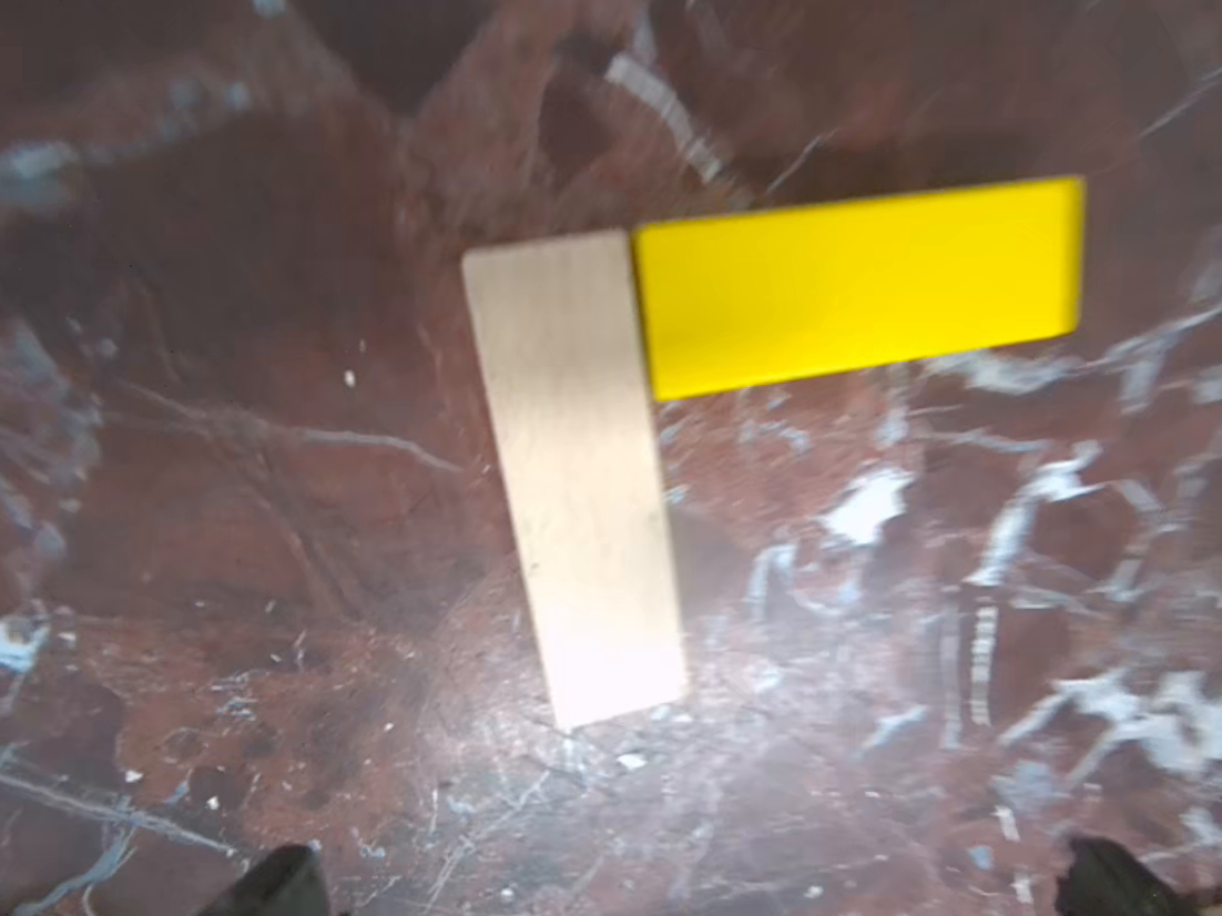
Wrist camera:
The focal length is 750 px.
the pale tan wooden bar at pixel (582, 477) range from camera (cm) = 14.1
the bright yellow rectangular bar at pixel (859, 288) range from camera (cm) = 14.5
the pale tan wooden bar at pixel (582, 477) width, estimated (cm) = 3.0
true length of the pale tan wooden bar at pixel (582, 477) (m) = 0.089
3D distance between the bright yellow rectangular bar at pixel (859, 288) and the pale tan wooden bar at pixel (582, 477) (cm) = 6.3
